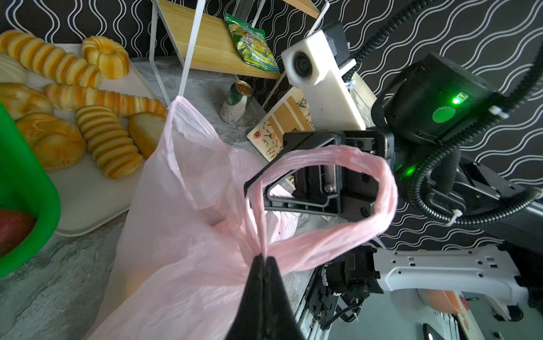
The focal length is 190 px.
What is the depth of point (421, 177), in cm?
18.6
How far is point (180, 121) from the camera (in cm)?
18.5
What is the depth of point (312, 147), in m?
0.14
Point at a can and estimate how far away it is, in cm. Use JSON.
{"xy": [240, 93], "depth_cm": 50.5}
